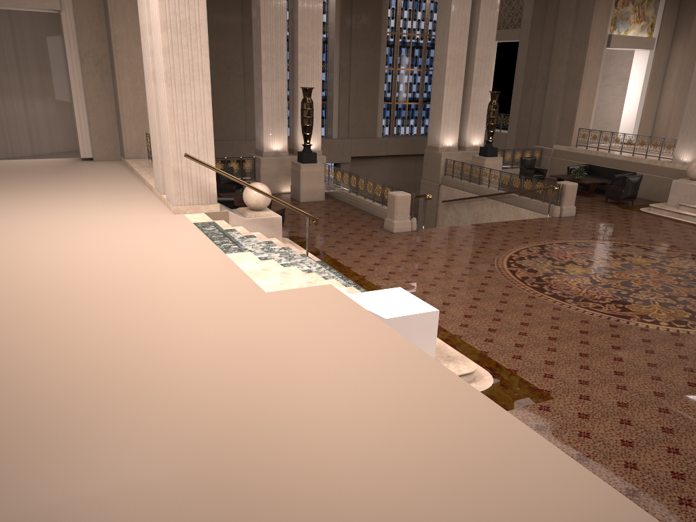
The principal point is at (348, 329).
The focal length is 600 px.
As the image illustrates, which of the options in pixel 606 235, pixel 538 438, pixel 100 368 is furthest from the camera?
pixel 606 235

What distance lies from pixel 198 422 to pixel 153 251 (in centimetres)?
429

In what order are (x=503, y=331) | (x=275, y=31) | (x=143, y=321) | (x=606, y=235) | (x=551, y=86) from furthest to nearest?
(x=551, y=86), (x=275, y=31), (x=606, y=235), (x=503, y=331), (x=143, y=321)

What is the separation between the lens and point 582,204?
54.6ft

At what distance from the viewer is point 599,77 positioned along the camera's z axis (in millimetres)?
20694

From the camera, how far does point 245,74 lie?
21.9 m

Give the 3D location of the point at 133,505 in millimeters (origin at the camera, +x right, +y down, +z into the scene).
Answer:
(-1151, 943, 3215)

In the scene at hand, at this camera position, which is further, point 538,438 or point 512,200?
point 512,200

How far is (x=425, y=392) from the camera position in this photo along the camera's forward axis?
4461mm

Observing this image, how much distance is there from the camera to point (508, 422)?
4109mm

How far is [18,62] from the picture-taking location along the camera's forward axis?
1930 centimetres

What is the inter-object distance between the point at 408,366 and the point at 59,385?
2656 millimetres

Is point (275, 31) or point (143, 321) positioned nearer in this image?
point (143, 321)

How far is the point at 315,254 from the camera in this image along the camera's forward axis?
11.2 metres

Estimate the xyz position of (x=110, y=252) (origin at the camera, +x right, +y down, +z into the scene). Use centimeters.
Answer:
(-300, -97, 756)

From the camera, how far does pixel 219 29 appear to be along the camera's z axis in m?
20.9

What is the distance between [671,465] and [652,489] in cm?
49

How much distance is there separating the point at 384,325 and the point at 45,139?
19315 mm

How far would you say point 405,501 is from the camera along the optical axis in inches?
130

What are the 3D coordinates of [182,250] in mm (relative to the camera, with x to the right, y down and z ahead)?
(-2139, -1025, 7739)

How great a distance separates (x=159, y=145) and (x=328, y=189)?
7.07 m

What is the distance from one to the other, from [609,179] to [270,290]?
49.9ft

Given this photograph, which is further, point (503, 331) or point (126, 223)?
point (126, 223)
